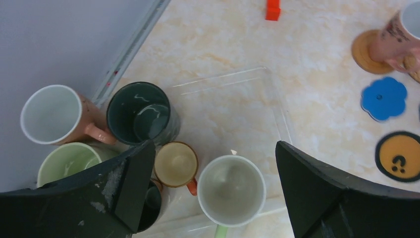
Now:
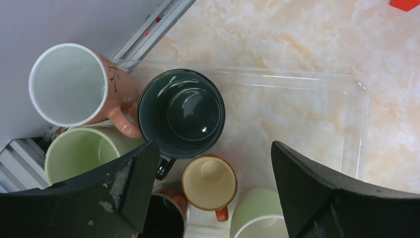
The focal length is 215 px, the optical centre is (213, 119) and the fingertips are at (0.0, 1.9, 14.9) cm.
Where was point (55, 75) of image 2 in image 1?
[41, 110]
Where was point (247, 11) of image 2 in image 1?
[176, 46]
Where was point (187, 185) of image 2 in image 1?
[160, 171]
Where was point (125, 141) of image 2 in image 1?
[104, 151]
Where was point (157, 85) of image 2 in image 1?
[120, 99]
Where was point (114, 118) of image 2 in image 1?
[90, 132]
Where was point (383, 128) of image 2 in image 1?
[294, 93]
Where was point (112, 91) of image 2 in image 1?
[85, 110]
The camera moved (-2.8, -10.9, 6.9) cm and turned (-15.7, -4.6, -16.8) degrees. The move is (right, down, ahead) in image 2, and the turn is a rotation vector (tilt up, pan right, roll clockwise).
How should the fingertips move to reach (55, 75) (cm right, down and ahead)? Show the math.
In image 1: (41, 110)
Lens distortion: small
Without the rotation = (41, 110) rotated by (15.7, 4.6, 16.8) degrees = (74, 3)
Shift in y = 3 - 75 = -72 px
Pixels from centre = 3 - 119 = -116 px
Depth = (focal length * move down - pixels from centre * move ahead) / shift = (215 * (-10.9) - (-116) * 6.9) / (-72) = (-2343.5 - (-800.4)) / (-72) = -1543.1 / (-72) = 21.4 cm
Right of the camera: about -16.0 cm
Down from the camera: about -4.4 cm
Offset = (right, down, depth) - fingertips = (-16.0, -4.4, 21.4) - (0.0, 1.9, 14.9) = (-16.0, -6.3, 6.5) cm
Is that point where the fingertips would close? no
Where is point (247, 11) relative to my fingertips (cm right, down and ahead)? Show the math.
In image 1: (176, 46)
Lens distortion: small
Without the rotation = (176, 46) rotated by (15.7, 4.6, 16.8) degrees = (224, -33)
Shift in y = -33 - 11 = -44 px
Pixels from centre = -33 - 119 = -152 px
Depth = (focal length * move down - pixels from centre * move ahead) / shift = (215 * (-10.9) - (-152) * 6.9) / (-44) = (-2343.5 - (-1048.8)) / (-44) = -1294.7 / (-44) = 29.4 cm
Right of the camera = (x - centre x) * depth / focal length = (247 - 213) * 29.4 / 215 = 4.6 cm
Down from the camera = (y - centre y) * depth / focal length = (11 - 119) * 29.4 / 215 = -14.8 cm
Offset = (right, down, depth) - fingertips = (4.6, -14.8, 29.4) - (0.0, 1.9, 14.9) = (4.6, -16.7, 14.5) cm
Is that point where the fingertips would close? no
